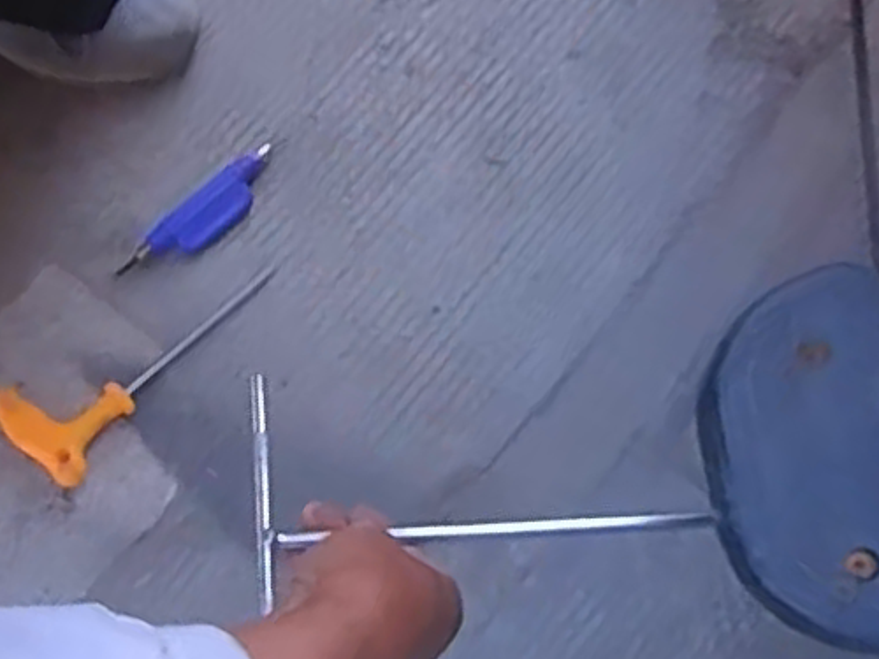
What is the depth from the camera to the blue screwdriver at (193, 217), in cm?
61.2
